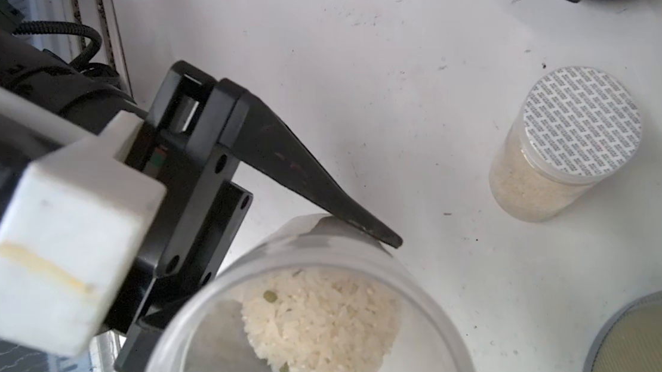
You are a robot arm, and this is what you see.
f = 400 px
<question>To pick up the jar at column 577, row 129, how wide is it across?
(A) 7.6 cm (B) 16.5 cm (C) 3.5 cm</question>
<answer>(A) 7.6 cm</answer>
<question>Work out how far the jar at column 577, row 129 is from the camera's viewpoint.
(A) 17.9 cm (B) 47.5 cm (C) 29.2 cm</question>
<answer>(C) 29.2 cm</answer>
